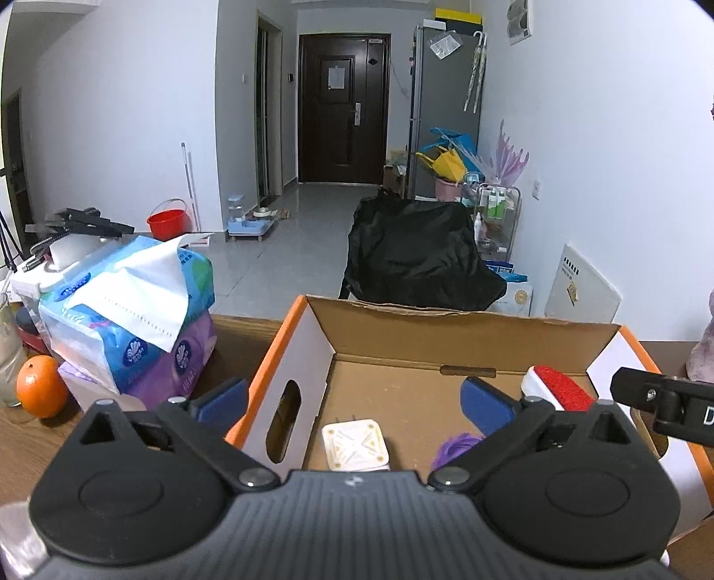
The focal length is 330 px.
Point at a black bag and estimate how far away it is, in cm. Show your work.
Pixel: (419, 259)
Edge pixels: (348, 243), (485, 261)
Size in pixels = sqrt((485 - 348)**2 + (261 - 243)**2) = 138 px
Physical size ~ 51.5 cm
Depth = focal length * physical size / size in pixels = 330 * 51.5 / 138 = 123.2 cm
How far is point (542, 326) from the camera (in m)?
0.276
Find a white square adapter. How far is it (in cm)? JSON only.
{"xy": [354, 446], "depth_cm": 20.3}
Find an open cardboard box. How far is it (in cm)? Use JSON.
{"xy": [472, 331], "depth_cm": 28.9}
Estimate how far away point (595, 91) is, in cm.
79.9
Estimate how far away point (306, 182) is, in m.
4.246
